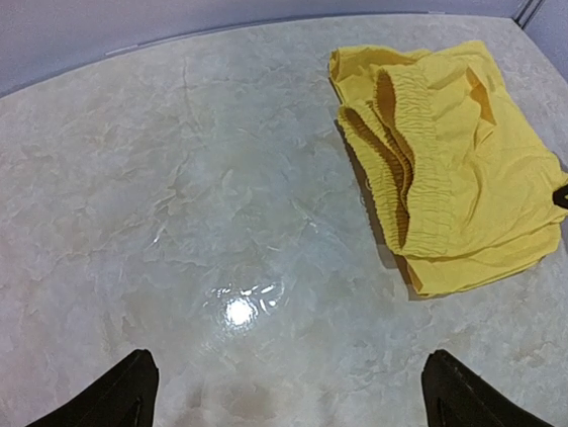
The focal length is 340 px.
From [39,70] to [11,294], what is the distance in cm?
29.0

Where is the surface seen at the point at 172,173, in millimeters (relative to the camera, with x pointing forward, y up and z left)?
(305, 36, 103)

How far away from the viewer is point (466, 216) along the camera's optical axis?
0.926ft

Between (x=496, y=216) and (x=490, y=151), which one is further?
(x=490, y=151)

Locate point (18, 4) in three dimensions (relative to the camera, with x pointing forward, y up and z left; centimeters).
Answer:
(25.6, 22.9, 30.1)

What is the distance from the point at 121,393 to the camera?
0.242 feet

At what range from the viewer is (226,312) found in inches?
10.37

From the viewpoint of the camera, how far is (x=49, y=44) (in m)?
0.322

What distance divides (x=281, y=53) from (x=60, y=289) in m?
0.349

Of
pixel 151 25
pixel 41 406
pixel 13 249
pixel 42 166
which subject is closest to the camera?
pixel 41 406

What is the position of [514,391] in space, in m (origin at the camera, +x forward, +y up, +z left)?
(0.255, -0.178, -0.225)

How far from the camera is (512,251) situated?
0.290m

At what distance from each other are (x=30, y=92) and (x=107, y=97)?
0.384 feet

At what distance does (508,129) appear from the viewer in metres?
0.345

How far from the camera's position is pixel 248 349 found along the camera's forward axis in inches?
10.00

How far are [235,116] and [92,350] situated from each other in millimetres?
257

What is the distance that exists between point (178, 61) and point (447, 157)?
0.311 meters

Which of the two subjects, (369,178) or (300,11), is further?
(300,11)

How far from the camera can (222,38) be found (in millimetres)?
384

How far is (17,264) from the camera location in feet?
0.820

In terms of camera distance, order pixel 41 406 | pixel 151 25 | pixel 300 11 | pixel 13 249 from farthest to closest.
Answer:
pixel 300 11, pixel 151 25, pixel 13 249, pixel 41 406

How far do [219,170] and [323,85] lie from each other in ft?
0.524

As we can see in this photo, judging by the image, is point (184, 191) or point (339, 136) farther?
point (339, 136)
